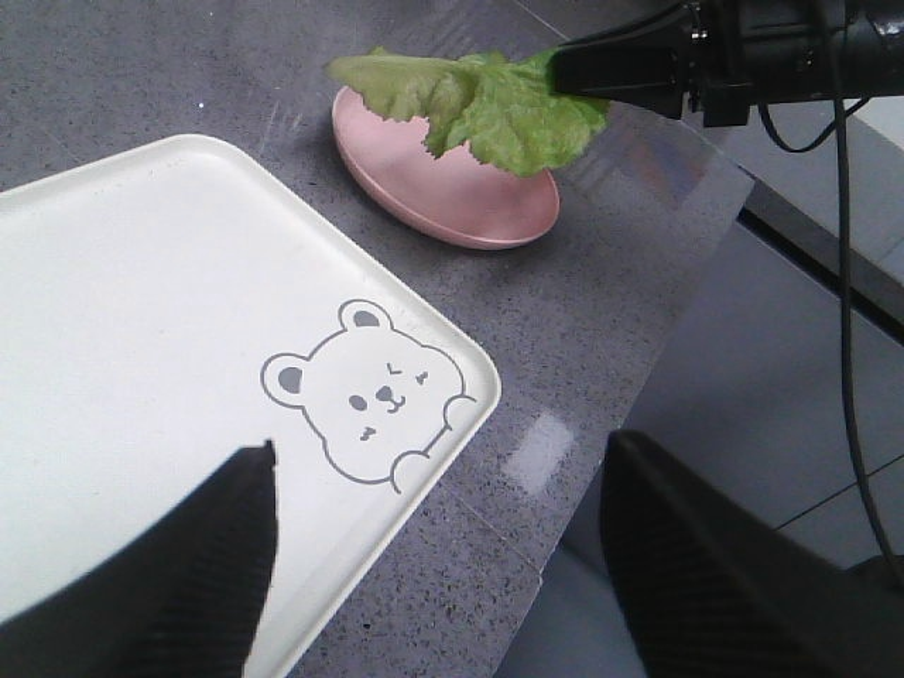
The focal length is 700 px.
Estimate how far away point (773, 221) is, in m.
0.867
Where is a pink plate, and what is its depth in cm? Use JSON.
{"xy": [459, 201], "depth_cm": 54.3}
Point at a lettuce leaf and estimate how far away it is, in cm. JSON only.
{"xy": [490, 102], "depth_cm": 40.5}
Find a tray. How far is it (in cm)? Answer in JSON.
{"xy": [192, 318], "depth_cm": 37.0}
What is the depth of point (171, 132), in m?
0.470
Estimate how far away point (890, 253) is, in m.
0.834
